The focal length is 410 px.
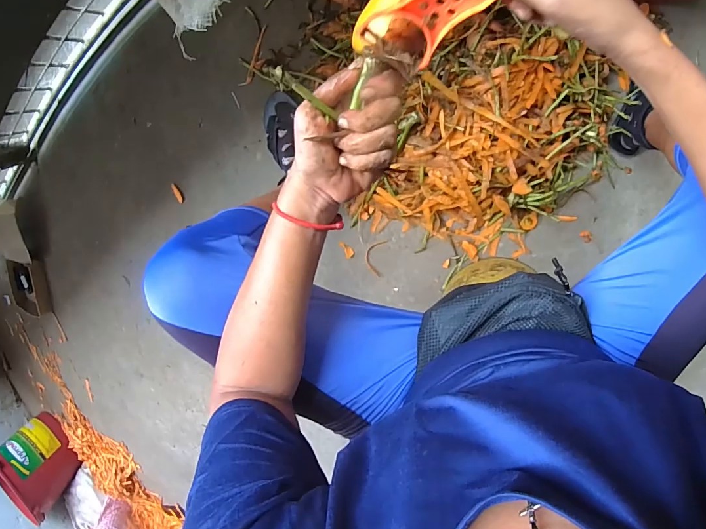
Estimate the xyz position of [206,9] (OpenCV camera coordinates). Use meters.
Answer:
(-0.221, -0.339, 0.448)

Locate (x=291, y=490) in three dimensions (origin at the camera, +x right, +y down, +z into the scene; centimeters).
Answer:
(-4.3, 13.5, 21.5)

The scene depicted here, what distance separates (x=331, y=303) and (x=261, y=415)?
19.0 cm

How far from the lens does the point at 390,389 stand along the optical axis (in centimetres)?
44.3

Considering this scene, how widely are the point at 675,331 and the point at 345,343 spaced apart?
36.4 cm

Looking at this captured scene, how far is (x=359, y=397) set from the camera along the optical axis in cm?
43.2

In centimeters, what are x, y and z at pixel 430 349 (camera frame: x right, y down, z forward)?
(8.4, 9.5, 44.0)

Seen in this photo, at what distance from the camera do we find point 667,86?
182mm

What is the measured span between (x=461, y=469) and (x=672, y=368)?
1.070ft

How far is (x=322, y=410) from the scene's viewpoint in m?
0.438

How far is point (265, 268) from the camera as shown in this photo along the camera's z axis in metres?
0.346

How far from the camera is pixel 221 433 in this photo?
0.274 meters

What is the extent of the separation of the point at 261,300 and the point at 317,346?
114mm

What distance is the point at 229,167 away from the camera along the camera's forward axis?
88.8cm

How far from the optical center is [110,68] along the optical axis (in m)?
0.893

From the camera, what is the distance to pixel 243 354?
34.2 centimetres

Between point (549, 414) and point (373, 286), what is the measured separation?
69.3cm
